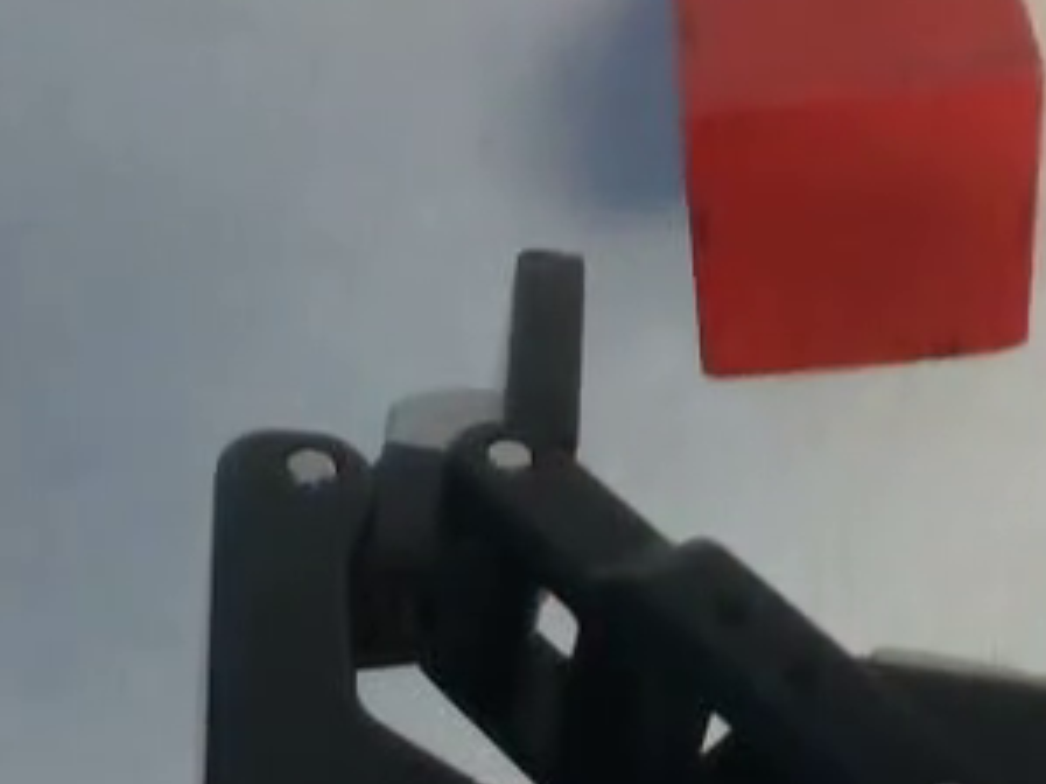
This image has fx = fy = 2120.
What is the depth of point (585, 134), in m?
0.35
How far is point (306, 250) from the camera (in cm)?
36.5
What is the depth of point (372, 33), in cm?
33.6
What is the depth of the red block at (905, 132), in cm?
28.8
